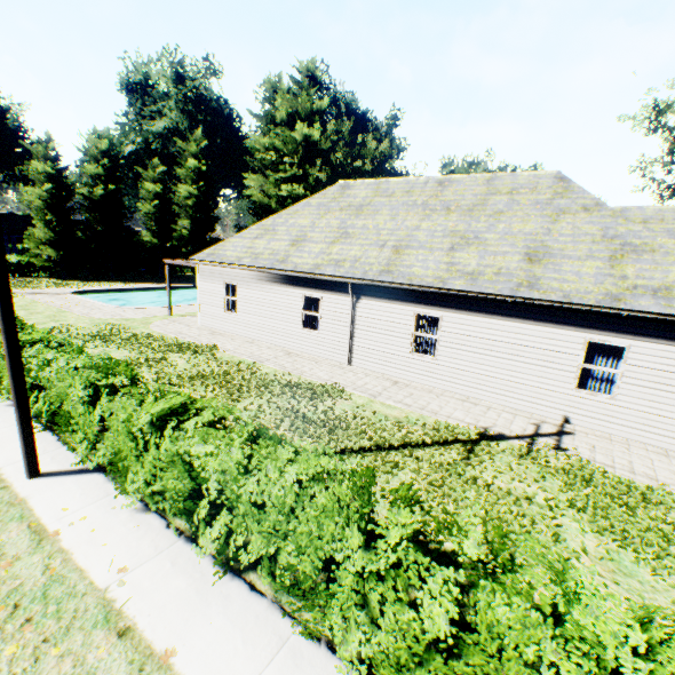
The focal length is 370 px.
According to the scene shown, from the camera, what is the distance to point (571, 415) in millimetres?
10430

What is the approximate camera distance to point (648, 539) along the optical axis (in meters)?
5.99

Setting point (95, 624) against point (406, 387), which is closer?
point (95, 624)

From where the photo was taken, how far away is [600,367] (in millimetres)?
9880

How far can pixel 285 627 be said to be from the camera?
13.7ft

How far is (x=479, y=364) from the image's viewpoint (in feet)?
38.3

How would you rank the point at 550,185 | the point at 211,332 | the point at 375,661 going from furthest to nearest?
the point at 211,332, the point at 550,185, the point at 375,661

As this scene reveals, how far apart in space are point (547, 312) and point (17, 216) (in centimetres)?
5525

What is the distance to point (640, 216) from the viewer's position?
19.9 metres

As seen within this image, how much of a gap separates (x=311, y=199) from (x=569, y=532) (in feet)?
57.1

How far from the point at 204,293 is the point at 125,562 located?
1572 centimetres

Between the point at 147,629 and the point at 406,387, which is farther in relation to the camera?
the point at 406,387

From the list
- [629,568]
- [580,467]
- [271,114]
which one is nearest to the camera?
[629,568]

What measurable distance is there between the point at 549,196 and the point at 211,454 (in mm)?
14095

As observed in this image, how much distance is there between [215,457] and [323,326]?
414 inches

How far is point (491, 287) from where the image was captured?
36.4 feet

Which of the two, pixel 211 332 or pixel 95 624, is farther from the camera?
pixel 211 332

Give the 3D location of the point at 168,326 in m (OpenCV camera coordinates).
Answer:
(-8.69, -0.54, 18.92)

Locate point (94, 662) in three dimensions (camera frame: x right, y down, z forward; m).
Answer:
(-2.51, 3.36, 3.68)

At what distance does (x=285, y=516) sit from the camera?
4054 mm

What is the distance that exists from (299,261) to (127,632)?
13191mm

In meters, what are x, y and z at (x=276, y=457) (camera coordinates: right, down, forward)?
(-0.82, 1.61, 4.87)

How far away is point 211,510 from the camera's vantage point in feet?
19.9
